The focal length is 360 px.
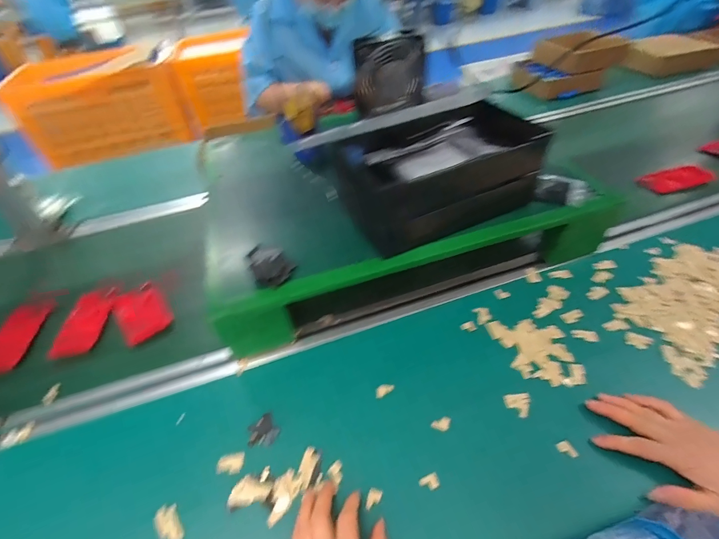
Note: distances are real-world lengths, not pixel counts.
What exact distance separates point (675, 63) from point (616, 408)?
1244 millimetres

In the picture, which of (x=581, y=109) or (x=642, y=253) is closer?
(x=642, y=253)

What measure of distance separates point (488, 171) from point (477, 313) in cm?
20.6

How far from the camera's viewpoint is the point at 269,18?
91.6 cm

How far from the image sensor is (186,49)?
165.8 centimetres

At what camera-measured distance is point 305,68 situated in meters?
1.004

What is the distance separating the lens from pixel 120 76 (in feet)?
4.800

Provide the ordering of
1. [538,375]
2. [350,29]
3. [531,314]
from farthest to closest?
[350,29] > [531,314] > [538,375]

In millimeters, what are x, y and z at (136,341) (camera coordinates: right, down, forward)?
(-324, 104, 522)

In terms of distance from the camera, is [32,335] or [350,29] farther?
[350,29]

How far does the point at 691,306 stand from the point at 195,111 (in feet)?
5.975

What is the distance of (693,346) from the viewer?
1.526 feet

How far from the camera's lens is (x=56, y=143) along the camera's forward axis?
149.7cm

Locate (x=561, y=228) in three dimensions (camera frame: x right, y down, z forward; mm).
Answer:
(298, -60, 529)

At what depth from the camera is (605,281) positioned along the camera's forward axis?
21.57 inches

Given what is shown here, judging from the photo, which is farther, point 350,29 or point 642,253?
point 350,29

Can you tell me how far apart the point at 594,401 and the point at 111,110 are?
1946mm

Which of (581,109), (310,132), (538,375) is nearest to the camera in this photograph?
(538,375)

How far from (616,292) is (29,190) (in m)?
1.104

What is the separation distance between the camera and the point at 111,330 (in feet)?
1.821

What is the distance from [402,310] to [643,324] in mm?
332

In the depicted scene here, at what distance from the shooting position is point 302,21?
0.939 m

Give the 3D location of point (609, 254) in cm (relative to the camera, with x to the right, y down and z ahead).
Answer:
(40.5, -2.3, 58.0)
